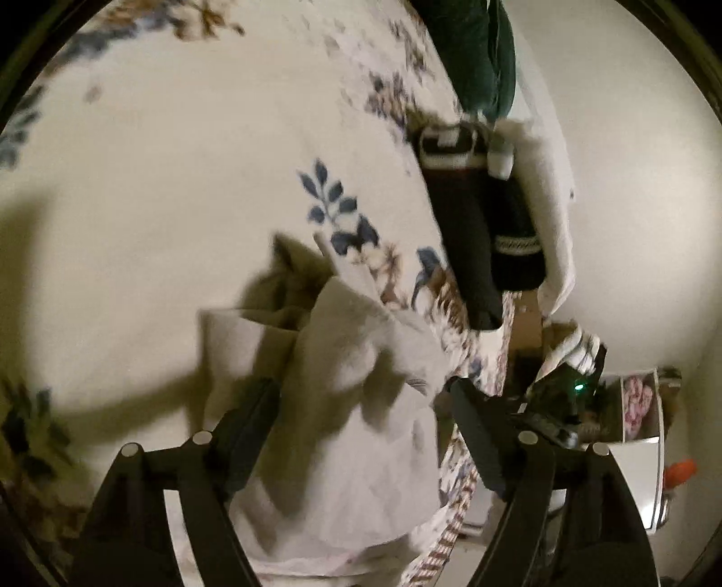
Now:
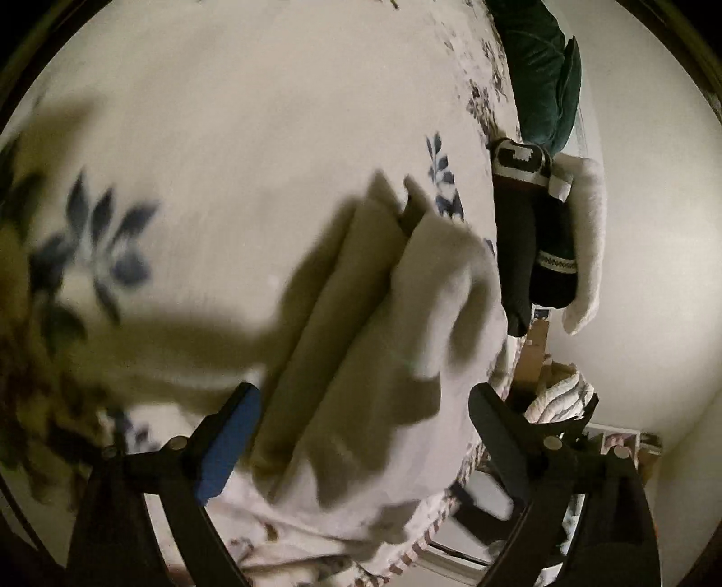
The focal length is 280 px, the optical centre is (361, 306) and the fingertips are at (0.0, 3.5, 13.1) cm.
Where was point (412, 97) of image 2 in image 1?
[268, 134]
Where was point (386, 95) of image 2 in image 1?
[224, 154]
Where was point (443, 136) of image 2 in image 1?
[329, 161]
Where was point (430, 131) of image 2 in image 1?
[306, 163]
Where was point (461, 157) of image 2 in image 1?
[365, 171]
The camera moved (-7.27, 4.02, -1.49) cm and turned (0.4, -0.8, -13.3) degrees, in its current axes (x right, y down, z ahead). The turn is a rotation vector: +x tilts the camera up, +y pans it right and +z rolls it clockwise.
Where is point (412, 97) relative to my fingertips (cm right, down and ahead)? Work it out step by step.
Match in image 1: (268, 134)
Lens distortion: too large to triangulate
Depth ≈ 17.4 cm
Right of the camera ≈ 4.1 cm
Down from the camera ≈ -16.7 cm
Offset = (right, down, depth) - fingertips = (4.1, -16.7, 17.4) - (0.0, 3.5, 13.1) = (4.1, -20.2, 4.3) cm
Between the fingers? no
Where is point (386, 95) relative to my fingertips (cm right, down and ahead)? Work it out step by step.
Match in image 1: (224, 154)
Lens distortion: too large to triangulate
Depth ≈ 15.1 cm
Right of the camera ≈ 1.7 cm
Down from the camera ≈ -14.4 cm
Offset = (right, down, depth) - fingertips = (1.7, -14.4, 15.1) - (0.0, 3.5, 13.1) = (1.7, -17.9, 2.0) cm
Between the fingers? no
